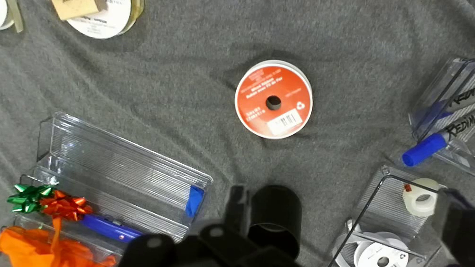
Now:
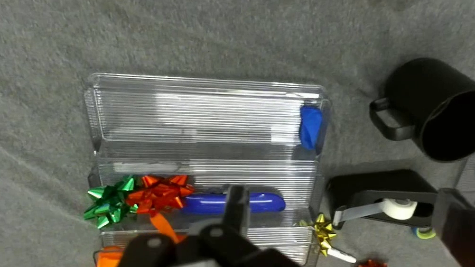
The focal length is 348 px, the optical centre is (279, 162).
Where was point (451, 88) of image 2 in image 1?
[268, 217]
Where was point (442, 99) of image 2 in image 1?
[257, 222]
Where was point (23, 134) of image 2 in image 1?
[0, 129]
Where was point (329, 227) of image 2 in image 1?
out of view
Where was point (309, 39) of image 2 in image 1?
[205, 144]
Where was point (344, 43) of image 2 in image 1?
[230, 155]
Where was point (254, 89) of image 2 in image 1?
[161, 161]
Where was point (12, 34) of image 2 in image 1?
[16, 72]
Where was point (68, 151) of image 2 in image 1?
[25, 150]
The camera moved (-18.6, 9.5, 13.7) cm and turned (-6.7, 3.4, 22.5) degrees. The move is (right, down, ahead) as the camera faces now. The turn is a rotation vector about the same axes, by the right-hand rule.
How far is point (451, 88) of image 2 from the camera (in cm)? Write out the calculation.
Same point in image 1: (268, 217)
Lens distortion: small
Corrected for the turn = (268, 217) rotated by (6.7, -3.4, -22.5) degrees = (262, 181)
Parallax in x = 262 - 451 = -189 px
Pixels from centre = 262 - 279 = -17 px
Depth = (focal length * move right - pixels from centre * move ahead) / parallax = (348 * (-18.6) - (-17) * 13.7) / (-189) = (-6472.8 - (-232.9)) / (-189) = -6239.9 / (-189) = 33.0 cm
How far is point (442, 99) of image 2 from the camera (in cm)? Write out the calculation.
Same point in image 1: (257, 222)
Lens distortion: small
Corrected for the turn = (257, 222) rotated by (6.7, -3.4, -22.5) degrees = (254, 190)
Parallax in x = 254 - 442 = -188 px
Pixels from centre = 254 - 279 = -25 px
Depth = (focal length * move right - pixels from centre * move ahead) / parallax = (348 * (-18.6) - (-25) * 13.7) / (-188) = (-6472.8 - (-342.5)) / (-188) = -6130.3 / (-188) = 32.6 cm
